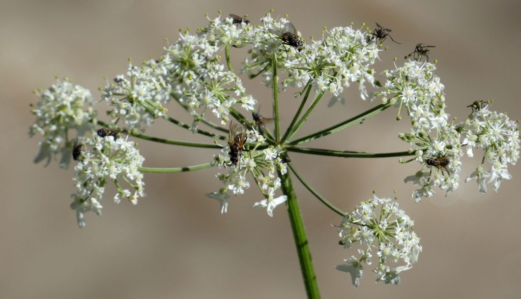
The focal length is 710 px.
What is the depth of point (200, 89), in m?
0.148
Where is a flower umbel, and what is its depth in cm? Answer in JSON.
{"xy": [105, 170], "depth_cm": 13.8}
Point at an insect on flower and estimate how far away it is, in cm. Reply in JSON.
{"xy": [236, 141], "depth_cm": 13.8}
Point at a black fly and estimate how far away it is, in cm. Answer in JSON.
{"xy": [288, 36], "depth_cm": 14.8}
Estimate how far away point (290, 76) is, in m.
0.154
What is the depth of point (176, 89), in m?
0.152
